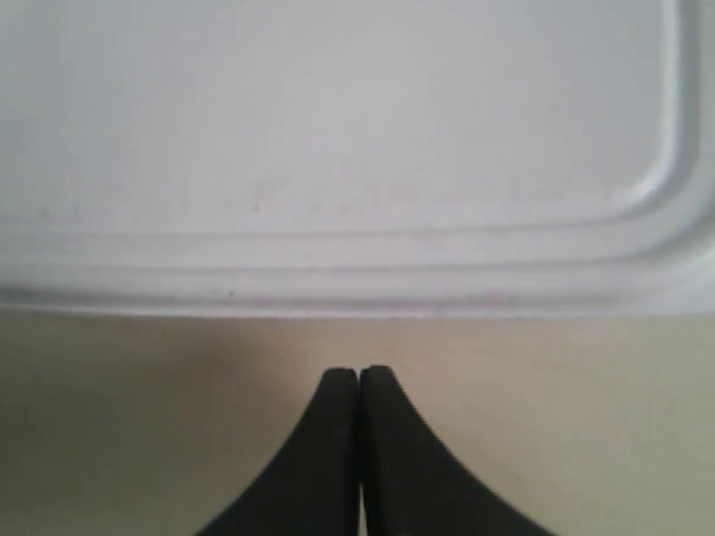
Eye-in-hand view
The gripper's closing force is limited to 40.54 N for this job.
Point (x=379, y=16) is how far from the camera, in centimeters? 18.7 centimetres
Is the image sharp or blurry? Blurry and soft
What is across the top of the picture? It is a pale, smooth object with a raised rim and a rounded corner, possibly a tray or lid.
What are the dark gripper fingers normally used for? Grasping and holding objects
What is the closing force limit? 40.54 N
